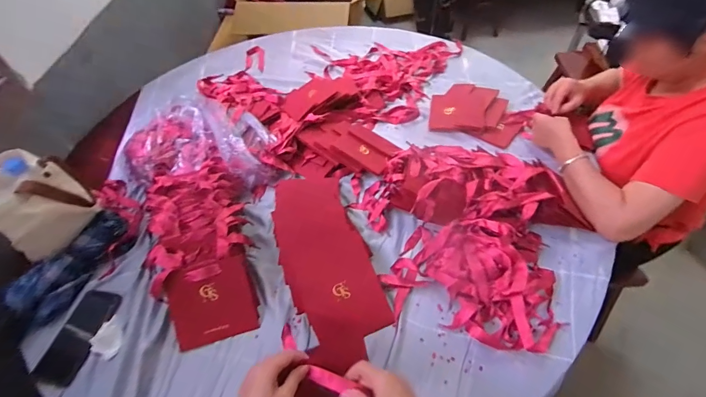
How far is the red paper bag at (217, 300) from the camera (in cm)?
63.2
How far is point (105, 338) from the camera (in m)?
0.61
